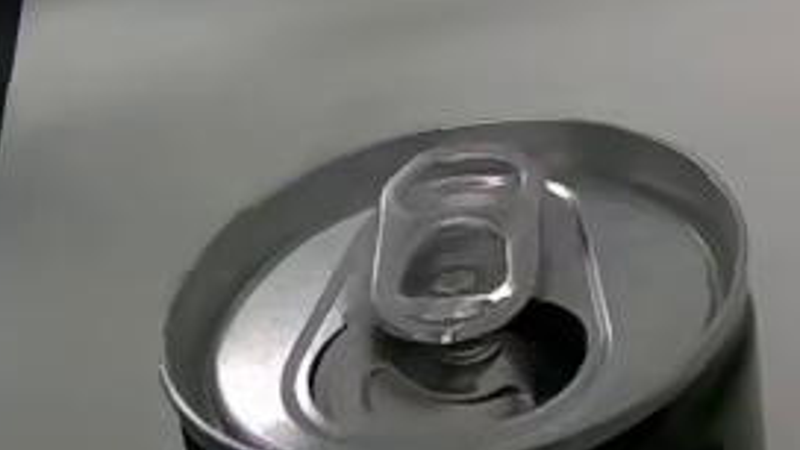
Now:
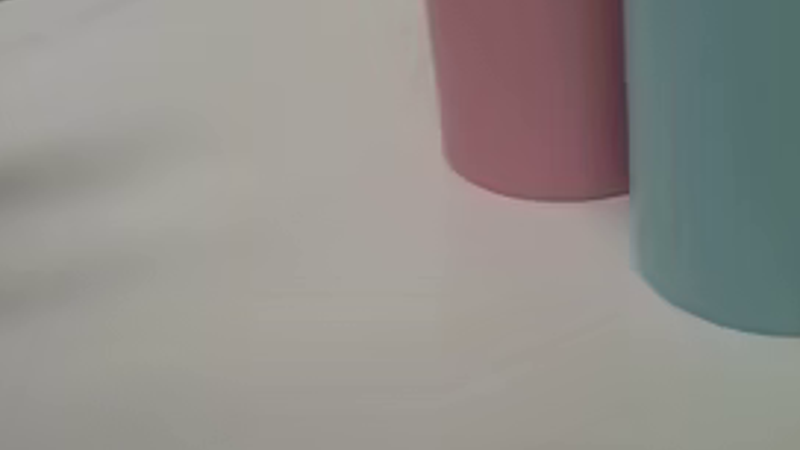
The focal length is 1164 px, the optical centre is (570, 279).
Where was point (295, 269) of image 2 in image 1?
out of view
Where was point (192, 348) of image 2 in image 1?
out of view
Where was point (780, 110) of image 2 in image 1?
out of view
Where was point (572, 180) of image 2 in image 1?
out of view
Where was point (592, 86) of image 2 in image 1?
out of view
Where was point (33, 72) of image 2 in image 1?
out of view
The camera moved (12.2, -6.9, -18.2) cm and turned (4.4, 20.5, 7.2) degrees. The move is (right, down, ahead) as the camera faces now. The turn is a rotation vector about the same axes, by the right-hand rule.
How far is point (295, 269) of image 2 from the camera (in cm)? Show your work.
Same point in image 1: out of view, so can't triangulate
Depth by eye ≈ 59.1 cm
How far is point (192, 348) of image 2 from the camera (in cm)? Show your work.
Same point in image 1: out of view, so can't triangulate
Depth by eye ≈ 53.6 cm
